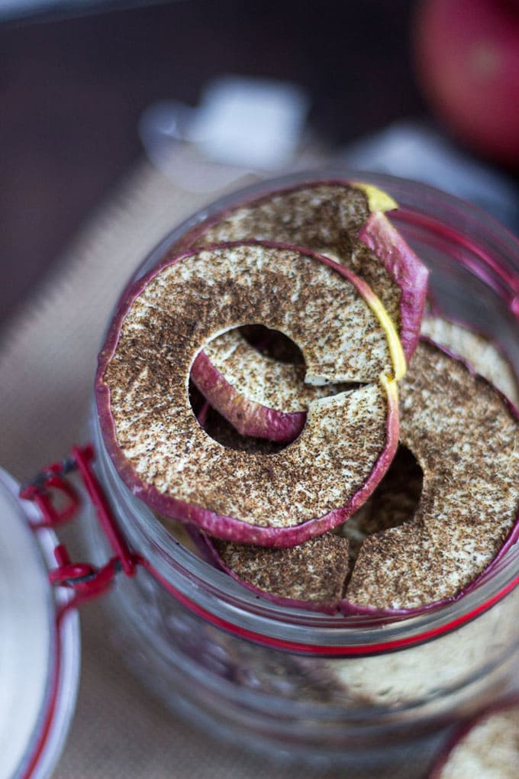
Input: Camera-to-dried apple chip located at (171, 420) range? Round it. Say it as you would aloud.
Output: twenty-six centimetres
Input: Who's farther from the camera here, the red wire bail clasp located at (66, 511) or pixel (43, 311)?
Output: pixel (43, 311)
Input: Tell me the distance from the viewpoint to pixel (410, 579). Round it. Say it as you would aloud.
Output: twenty-seven centimetres
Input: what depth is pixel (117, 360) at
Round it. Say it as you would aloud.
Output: twenty-seven centimetres
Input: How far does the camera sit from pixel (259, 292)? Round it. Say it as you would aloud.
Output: twenty-seven centimetres
